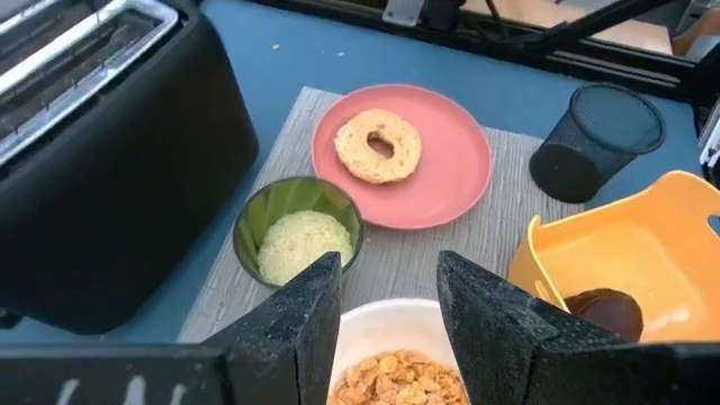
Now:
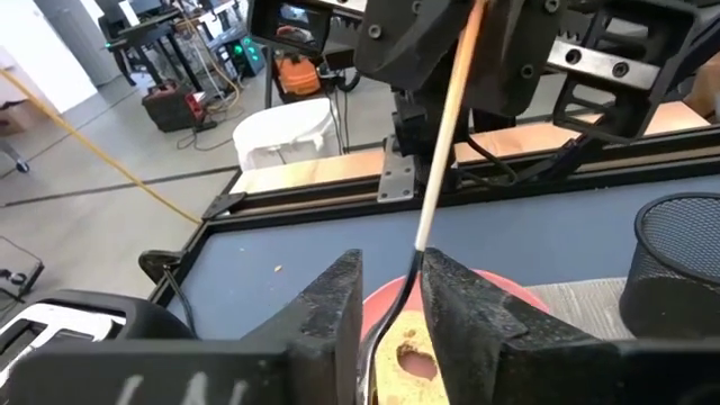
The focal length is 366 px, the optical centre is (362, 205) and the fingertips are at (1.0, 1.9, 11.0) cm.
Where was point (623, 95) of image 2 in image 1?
out of view
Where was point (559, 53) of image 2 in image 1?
out of view
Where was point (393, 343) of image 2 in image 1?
[366, 129]
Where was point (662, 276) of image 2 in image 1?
[570, 146]
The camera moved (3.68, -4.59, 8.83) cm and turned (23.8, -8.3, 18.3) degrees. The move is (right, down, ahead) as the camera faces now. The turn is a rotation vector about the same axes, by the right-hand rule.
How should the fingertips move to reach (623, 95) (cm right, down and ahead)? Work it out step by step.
Match in image 1: out of view, so can't triangulate
Depth: about 15.8 cm
Right of the camera = (x - centre x) * depth / focal length = (623 - 362) * 15.8 / 366 = 11.3 cm
Down from the camera = (y - centre y) * depth / focal length = (95 - 205) * 15.8 / 366 = -4.7 cm
Offset = (right, down, depth) - fingertips = (11.3, -4.7, 15.8) - (1.0, 1.9, 11.0) = (10.3, -6.6, 4.8) cm
Is that point where the fingertips would close? no
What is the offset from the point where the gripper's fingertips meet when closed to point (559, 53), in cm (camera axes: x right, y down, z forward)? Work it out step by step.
Match in image 1: out of view, so can't triangulate
Depth: about 14.9 cm
Right of the camera = (x - centre x) * depth / focal length = (559 - 362) * 14.9 / 366 = 8.0 cm
Down from the camera = (y - centre y) * depth / focal length = (53 - 205) * 14.9 / 366 = -6.2 cm
Offset = (right, down, depth) - fingertips = (8.0, -6.2, 14.9) - (1.0, 1.9, 11.0) = (7.0, -8.1, 3.9) cm
Is that point where the fingertips would close? no
